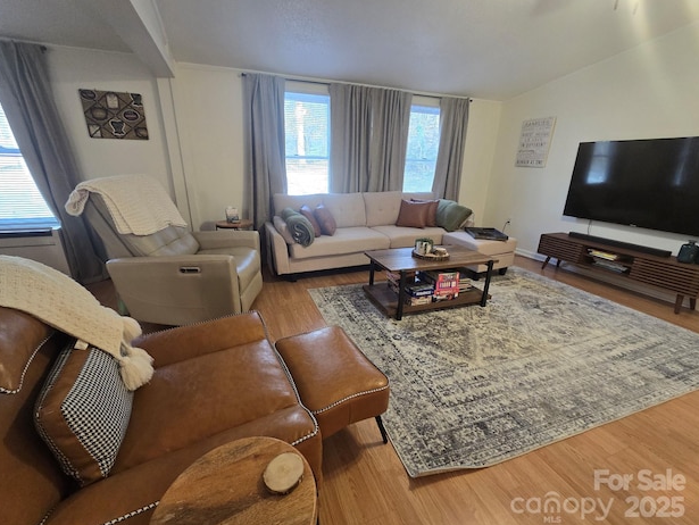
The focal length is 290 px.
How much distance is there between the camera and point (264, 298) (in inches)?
104

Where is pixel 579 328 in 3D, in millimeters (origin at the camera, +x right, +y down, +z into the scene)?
(1781, 517, 2252)

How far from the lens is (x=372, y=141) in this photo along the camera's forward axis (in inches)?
148

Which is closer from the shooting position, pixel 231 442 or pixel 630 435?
pixel 231 442

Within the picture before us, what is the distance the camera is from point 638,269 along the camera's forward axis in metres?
2.70

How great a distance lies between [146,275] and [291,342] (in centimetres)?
115

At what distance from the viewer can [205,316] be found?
6.46ft

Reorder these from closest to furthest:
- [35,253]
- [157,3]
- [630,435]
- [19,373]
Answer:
[19,373] → [630,435] → [157,3] → [35,253]

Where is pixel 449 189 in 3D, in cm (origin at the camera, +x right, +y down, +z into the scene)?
(152, -112, 443)

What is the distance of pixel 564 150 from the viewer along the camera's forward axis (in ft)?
11.7

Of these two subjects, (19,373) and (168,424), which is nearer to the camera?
(19,373)

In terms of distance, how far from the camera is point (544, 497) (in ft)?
3.68

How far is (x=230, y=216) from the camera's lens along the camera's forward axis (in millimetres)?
3169

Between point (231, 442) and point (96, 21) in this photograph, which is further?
point (96, 21)

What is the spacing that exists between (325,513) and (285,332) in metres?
1.21

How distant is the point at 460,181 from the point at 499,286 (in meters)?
2.20

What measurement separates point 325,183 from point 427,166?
1.63m

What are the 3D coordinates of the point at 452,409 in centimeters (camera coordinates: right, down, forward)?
(53, 75, 147)

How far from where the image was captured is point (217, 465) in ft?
2.20

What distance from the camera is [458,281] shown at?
252cm

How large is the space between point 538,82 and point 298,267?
3.82m

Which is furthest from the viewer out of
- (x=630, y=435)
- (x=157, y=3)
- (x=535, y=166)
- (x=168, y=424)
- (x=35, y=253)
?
(x=535, y=166)

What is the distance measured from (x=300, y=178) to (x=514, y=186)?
3.10m
